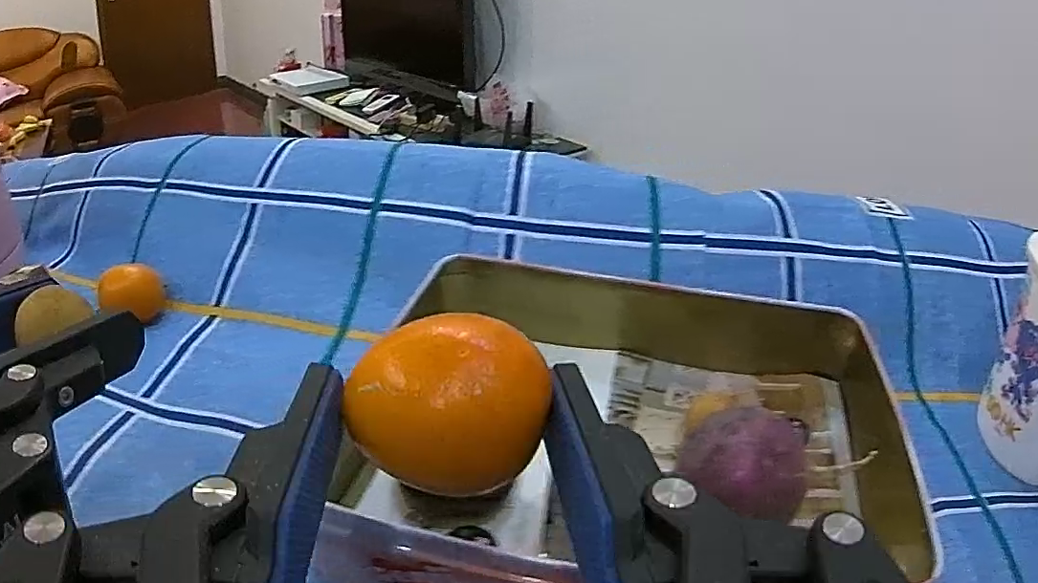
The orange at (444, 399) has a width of 3.7cm.
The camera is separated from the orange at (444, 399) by 9.8cm.
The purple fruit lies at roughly 15.5cm from the camera.
